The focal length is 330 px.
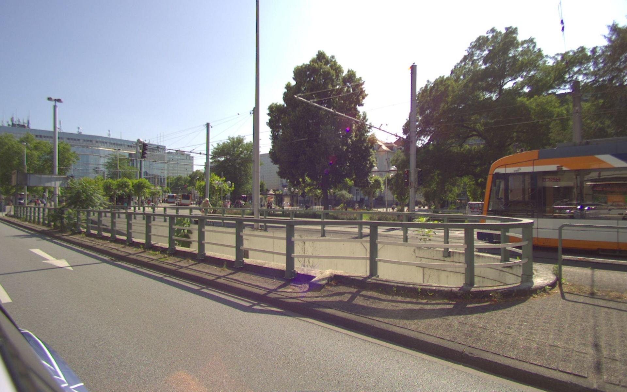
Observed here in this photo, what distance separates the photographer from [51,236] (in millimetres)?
15158

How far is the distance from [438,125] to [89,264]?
36110mm

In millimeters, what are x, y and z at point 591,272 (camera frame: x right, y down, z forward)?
(5797, 1540, 6669)

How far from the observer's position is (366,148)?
28.7 m

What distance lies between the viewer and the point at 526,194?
10.6m

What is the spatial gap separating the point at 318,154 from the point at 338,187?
8.30 m

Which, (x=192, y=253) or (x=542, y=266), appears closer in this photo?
(x=542, y=266)

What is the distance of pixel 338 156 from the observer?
1176 inches

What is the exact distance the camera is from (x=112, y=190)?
167 feet

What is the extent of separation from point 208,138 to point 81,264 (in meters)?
29.5

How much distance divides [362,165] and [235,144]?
4717 cm

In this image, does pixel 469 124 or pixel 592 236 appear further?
pixel 469 124

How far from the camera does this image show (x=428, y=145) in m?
39.3

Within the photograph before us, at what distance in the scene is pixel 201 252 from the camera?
15665 mm

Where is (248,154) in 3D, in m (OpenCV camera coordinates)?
(-12.91, -8.32, 69.63)

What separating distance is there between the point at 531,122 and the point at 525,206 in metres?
20.1

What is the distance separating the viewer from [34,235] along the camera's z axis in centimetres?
1708

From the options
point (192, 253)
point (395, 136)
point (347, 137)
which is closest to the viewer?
point (192, 253)

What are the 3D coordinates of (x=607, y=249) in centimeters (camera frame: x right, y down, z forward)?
(850, 150, 925)

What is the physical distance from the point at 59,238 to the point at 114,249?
6026 millimetres

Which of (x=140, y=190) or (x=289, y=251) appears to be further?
(x=140, y=190)

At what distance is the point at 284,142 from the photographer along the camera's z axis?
2906 cm

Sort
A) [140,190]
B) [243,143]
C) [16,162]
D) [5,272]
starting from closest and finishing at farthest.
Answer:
[5,272]
[140,190]
[243,143]
[16,162]
